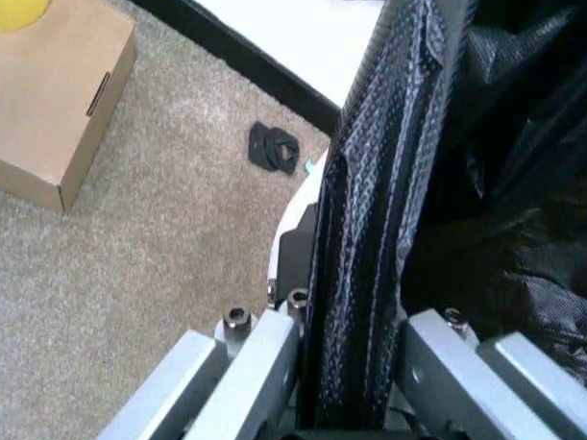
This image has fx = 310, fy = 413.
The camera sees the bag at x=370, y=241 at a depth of 7.4 centimeters.
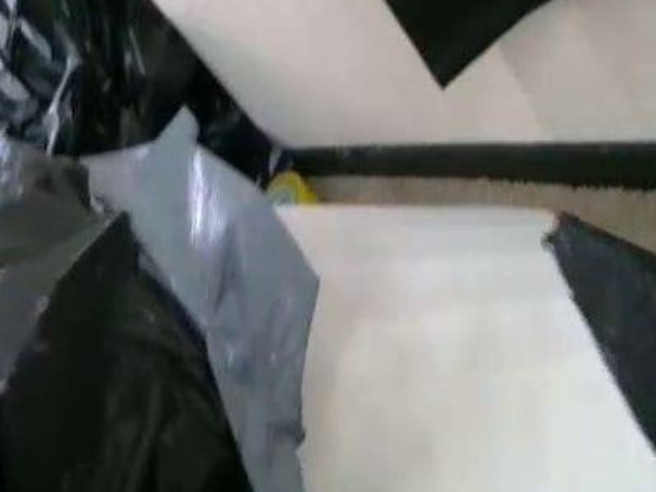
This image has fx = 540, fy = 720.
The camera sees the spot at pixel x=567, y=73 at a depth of 50.2 centimeters.
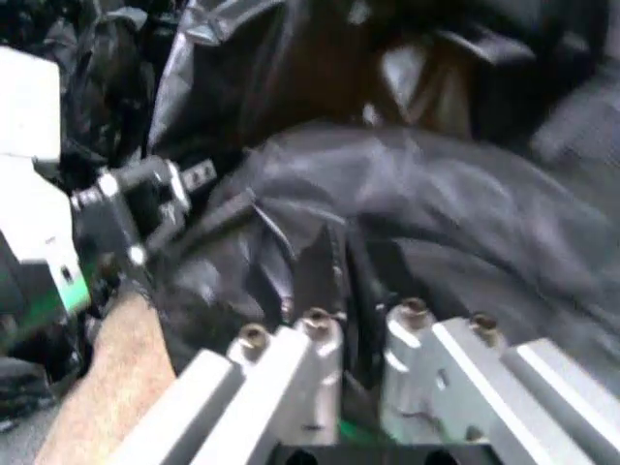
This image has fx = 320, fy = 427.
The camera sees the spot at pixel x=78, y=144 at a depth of 59.0 centimeters.
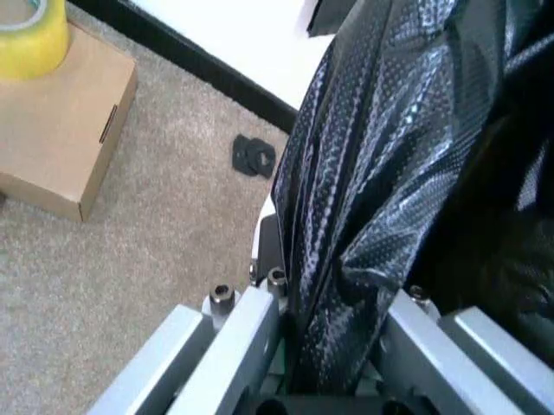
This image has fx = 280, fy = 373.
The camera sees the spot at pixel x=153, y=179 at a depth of 43.0 centimeters.
